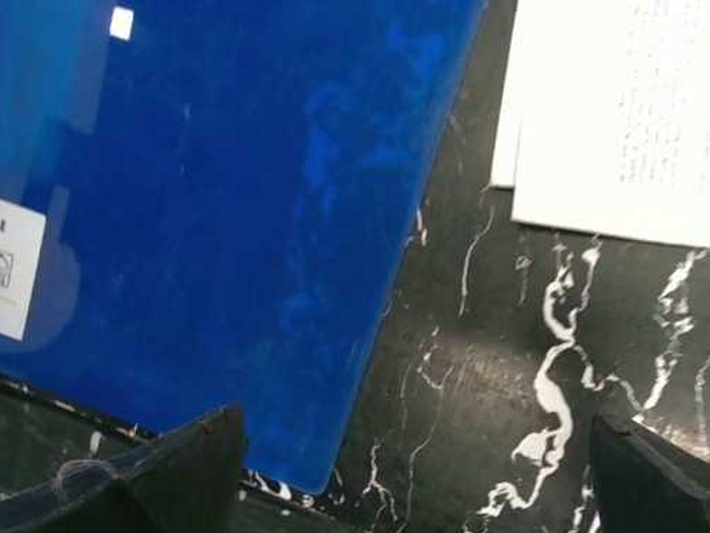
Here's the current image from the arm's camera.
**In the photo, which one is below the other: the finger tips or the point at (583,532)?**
the point at (583,532)

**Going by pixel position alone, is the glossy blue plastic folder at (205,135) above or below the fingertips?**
above

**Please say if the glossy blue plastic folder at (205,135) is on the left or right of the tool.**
left

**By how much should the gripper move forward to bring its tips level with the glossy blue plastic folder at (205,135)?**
approx. 206 millimeters

